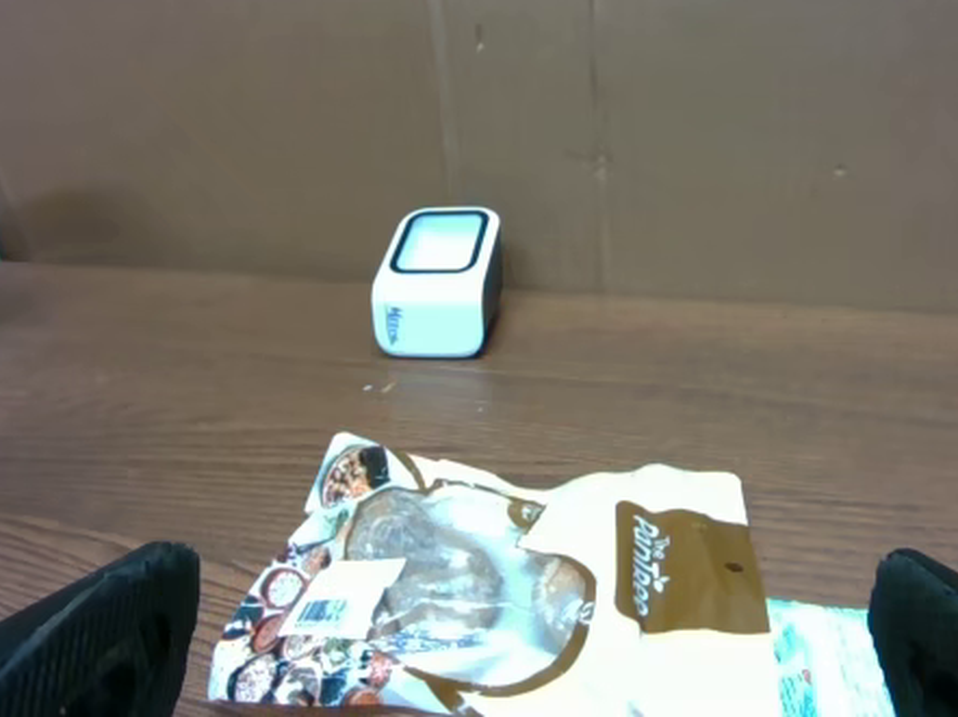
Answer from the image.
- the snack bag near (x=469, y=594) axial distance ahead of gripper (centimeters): 15.9
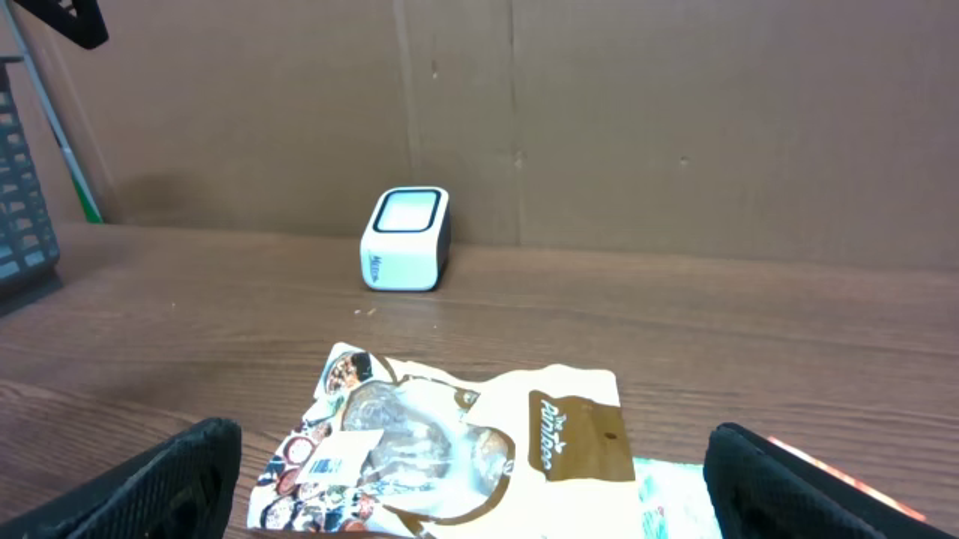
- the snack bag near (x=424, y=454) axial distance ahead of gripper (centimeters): 15.8
